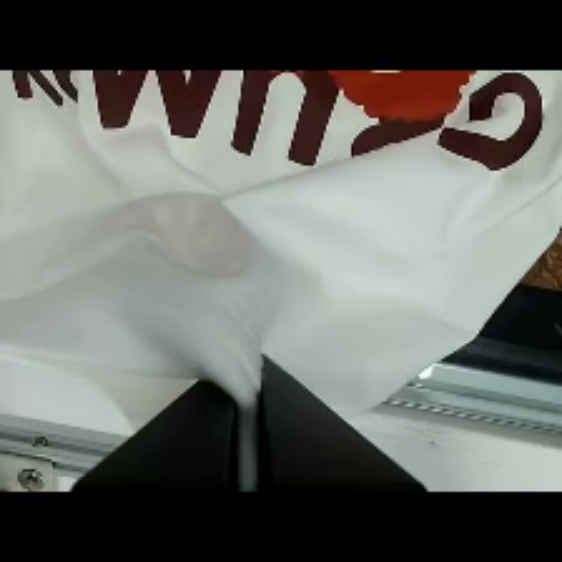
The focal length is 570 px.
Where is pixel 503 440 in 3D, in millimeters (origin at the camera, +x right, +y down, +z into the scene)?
(186, 94, 413)

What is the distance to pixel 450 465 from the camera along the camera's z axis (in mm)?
426

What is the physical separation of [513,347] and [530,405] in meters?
0.05

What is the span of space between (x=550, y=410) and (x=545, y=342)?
0.06m

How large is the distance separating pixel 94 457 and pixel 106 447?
1.6 cm

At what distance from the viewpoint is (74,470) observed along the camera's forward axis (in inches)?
17.62

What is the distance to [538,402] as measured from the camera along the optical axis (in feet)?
1.30

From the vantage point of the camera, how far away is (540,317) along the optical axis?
0.37 metres

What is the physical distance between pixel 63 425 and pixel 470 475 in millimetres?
305

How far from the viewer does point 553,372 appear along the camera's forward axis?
385 mm

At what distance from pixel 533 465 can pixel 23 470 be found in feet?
1.26

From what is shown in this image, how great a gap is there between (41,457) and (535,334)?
14.42 inches

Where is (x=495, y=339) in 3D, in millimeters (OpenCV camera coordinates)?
(166, 20, 379)

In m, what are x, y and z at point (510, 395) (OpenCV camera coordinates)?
(0.184, 0.059, 0.397)

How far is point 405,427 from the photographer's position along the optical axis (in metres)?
0.42

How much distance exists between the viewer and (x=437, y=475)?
43.1 centimetres

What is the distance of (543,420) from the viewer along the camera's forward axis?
1.321ft

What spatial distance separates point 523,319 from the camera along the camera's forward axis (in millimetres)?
370
